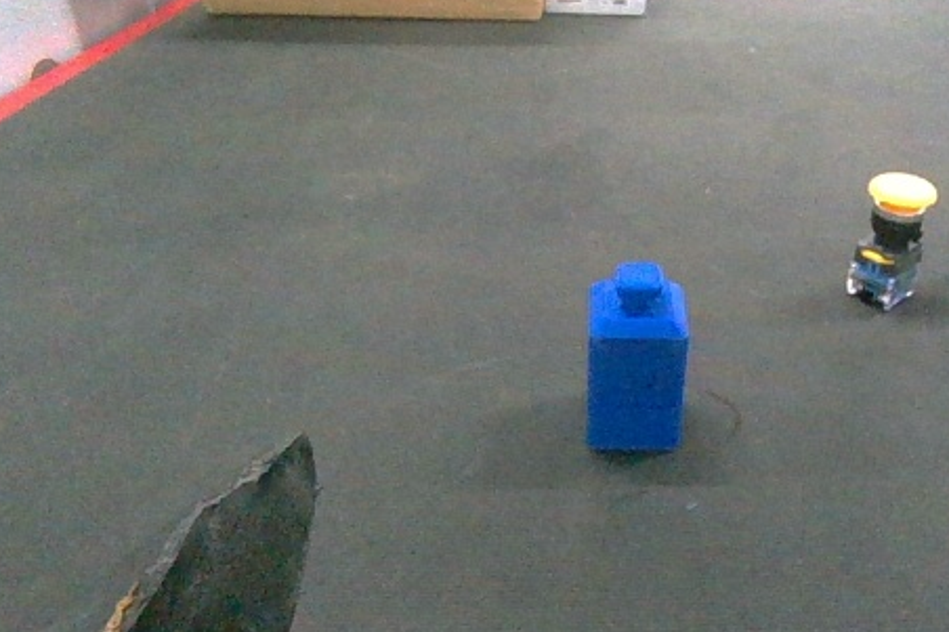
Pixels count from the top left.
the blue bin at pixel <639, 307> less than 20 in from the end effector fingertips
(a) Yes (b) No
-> a
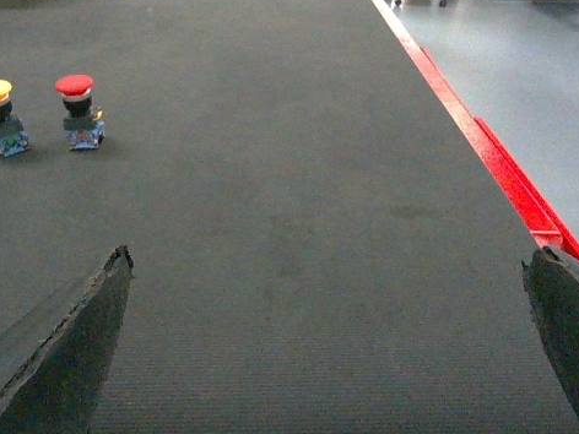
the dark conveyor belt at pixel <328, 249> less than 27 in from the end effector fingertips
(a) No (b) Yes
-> b
